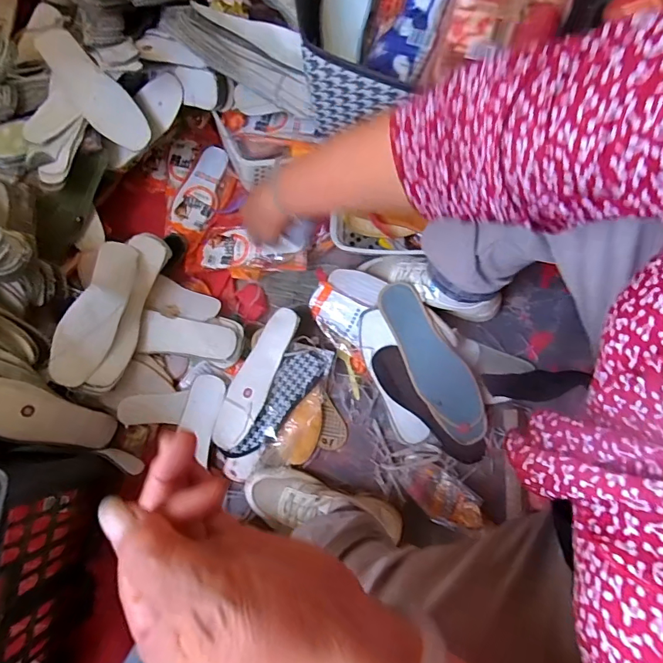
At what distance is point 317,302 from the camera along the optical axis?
2.490ft

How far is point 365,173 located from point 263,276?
1.379 feet

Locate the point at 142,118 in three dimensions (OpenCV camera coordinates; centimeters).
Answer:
(-29.0, -32.8, 69.0)

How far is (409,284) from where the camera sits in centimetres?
70.8

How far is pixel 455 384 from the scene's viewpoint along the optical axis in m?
0.72

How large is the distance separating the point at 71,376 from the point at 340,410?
39.6 cm

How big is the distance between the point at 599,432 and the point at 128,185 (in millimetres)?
855

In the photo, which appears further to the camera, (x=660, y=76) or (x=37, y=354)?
(x=37, y=354)

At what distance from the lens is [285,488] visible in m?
0.67

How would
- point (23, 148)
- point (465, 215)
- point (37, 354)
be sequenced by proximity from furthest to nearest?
point (23, 148) → point (37, 354) → point (465, 215)

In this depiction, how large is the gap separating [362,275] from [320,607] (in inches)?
23.43

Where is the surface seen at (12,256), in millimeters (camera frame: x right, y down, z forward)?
(-422, -100, 595)

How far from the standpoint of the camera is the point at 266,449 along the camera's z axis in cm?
69.6

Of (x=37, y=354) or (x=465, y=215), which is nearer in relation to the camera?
(x=465, y=215)

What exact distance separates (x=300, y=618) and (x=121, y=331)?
59.3cm

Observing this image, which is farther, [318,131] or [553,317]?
[553,317]

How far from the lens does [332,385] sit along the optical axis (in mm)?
749

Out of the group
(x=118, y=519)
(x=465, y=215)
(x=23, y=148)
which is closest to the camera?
(x=118, y=519)

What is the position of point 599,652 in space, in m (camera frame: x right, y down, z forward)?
(0.134, 0.161, 0.225)

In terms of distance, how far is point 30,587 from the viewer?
0.55m

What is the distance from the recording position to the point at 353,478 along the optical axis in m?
0.72

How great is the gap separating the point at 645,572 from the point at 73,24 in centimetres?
105.8

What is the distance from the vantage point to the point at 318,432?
713 mm
